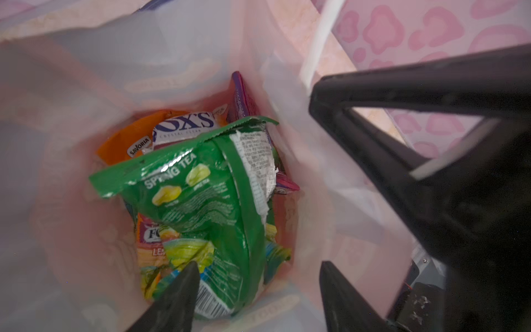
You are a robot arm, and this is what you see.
If you compare the white label located at column 142, row 143 and the green packet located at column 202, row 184, the one nearest the gripper jaws is the green packet.
